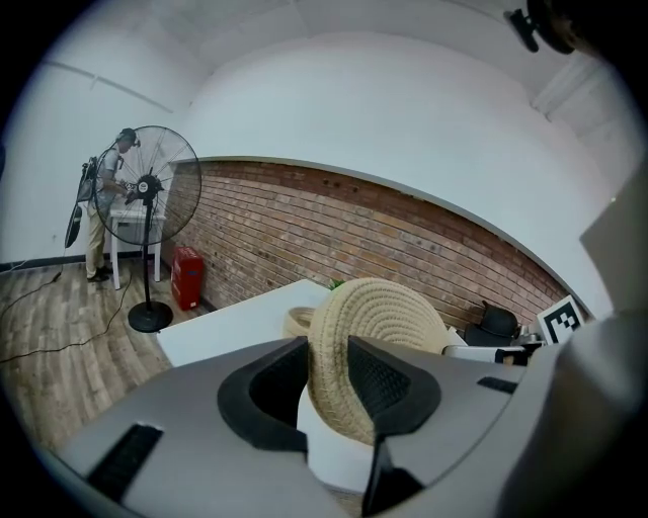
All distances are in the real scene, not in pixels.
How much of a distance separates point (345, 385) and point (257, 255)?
1.11 m

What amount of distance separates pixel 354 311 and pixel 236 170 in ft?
4.90

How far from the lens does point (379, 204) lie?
827mm

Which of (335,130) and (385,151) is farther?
(335,130)

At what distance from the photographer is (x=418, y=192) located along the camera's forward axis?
669 mm

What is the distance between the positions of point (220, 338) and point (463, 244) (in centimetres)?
116.4

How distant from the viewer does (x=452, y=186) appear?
0.59 meters

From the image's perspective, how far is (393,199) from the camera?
0.80 m

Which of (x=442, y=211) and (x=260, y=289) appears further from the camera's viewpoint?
(x=260, y=289)

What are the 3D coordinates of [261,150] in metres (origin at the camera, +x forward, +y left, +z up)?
(0.875, 0.441, 0.759)

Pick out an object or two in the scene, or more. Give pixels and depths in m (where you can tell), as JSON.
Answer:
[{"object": "pedestal fan", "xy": [150, 187]}, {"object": "brick wall", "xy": [334, 228], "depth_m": 0.907}]

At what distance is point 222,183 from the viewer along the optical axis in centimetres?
114.8

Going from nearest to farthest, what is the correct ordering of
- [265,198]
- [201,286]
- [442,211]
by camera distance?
[442,211] < [265,198] < [201,286]

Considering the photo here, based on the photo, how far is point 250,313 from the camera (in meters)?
0.47

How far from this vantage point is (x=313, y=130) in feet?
2.52

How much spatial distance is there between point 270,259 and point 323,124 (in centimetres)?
94.5

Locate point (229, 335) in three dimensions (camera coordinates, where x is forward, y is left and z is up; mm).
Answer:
(339, 253, -199)

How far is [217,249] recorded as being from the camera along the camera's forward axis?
1198mm
